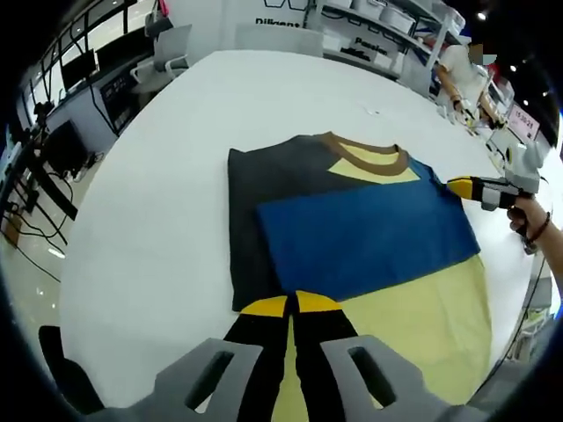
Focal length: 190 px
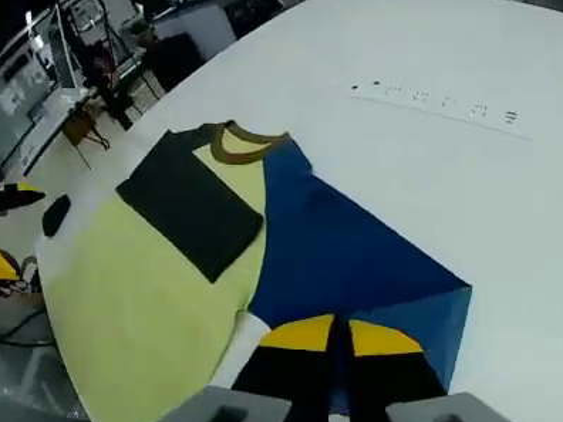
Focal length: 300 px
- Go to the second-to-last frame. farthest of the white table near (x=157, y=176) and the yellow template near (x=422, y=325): white table
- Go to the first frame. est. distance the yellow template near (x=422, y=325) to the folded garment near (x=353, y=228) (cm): 12
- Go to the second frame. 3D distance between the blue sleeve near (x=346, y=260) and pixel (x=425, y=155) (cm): 15
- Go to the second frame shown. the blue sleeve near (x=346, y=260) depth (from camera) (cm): 26
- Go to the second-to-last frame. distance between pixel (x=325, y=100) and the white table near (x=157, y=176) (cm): 32
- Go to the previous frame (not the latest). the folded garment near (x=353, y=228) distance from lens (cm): 15
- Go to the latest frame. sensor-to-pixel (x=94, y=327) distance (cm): 32
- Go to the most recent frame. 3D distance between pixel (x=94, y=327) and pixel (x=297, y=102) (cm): 44
